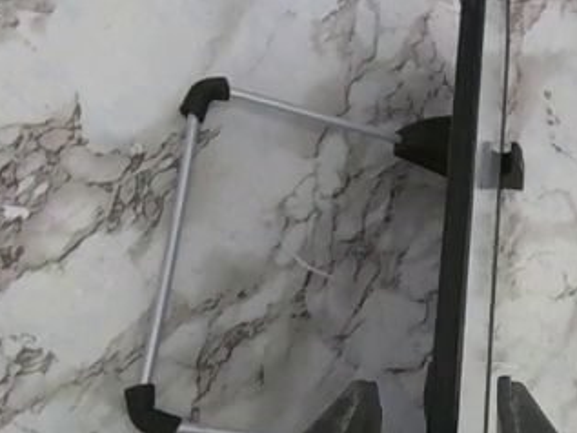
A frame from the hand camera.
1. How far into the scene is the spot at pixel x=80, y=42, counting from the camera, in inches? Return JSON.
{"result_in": 14.6}
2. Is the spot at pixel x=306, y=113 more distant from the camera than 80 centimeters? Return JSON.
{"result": false}
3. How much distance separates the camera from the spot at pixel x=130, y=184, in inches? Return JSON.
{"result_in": 13.9}
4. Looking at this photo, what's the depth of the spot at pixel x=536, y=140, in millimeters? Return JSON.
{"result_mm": 445}
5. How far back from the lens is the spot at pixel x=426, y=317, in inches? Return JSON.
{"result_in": 14.8}
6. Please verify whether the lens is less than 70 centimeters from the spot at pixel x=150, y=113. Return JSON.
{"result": true}
